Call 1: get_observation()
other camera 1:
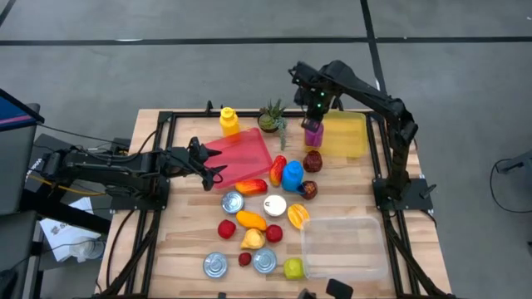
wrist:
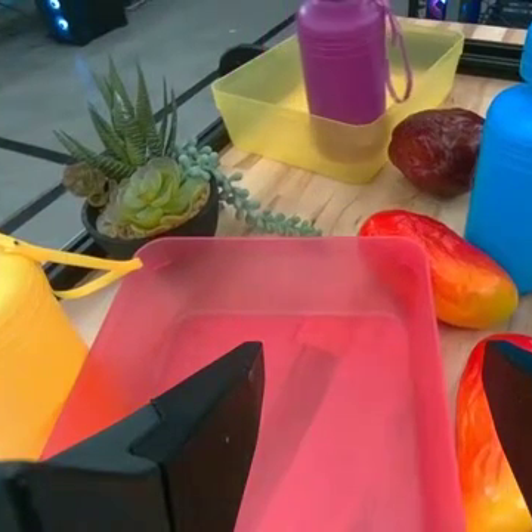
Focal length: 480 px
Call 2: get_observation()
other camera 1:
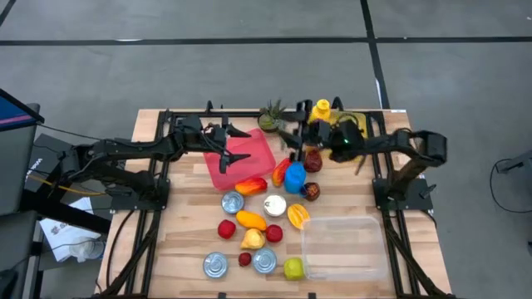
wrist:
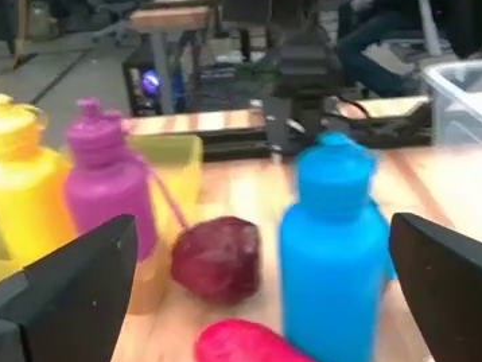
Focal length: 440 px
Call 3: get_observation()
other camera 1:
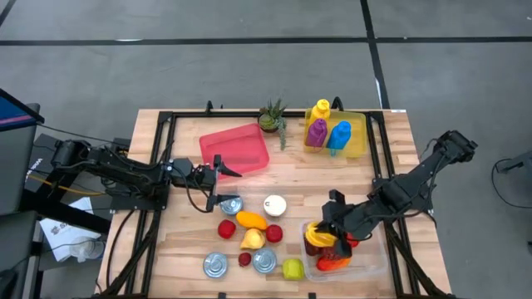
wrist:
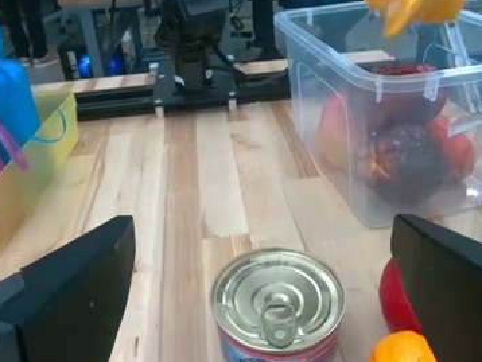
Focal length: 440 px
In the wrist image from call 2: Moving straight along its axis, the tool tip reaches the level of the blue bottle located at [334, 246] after 0.131 m.
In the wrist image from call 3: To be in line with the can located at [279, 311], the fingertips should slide 0.019 m right.
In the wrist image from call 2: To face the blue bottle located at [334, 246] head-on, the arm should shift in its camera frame down.
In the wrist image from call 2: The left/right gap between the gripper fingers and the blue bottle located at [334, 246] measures 0.051 m right.
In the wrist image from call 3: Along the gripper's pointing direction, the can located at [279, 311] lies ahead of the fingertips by 0.124 m.
